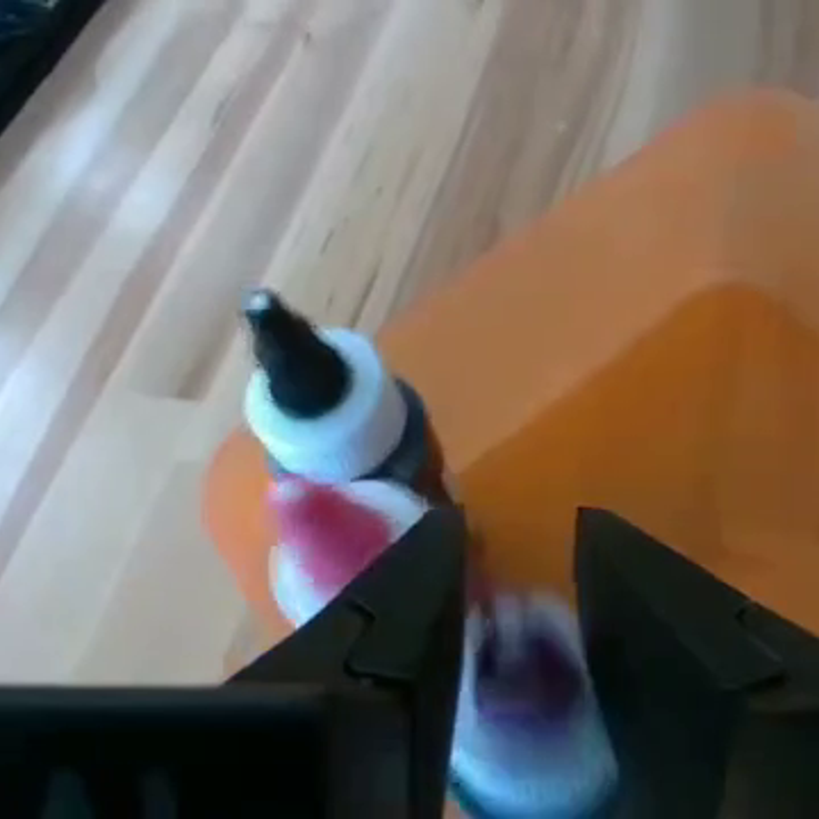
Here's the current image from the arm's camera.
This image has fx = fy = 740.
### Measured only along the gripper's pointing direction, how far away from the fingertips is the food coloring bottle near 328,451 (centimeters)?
Along where the gripper points, the separation between its tips and the food coloring bottle near 328,451 is 2.4cm.

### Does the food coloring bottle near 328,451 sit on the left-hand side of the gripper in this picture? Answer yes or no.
Yes.

